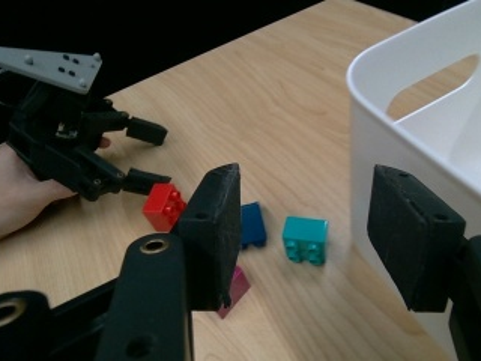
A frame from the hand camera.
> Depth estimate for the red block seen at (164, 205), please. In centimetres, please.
28cm.
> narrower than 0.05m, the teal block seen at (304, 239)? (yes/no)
Yes.
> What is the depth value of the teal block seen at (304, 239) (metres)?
0.23m.
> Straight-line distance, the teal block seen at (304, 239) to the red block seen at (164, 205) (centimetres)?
12cm.
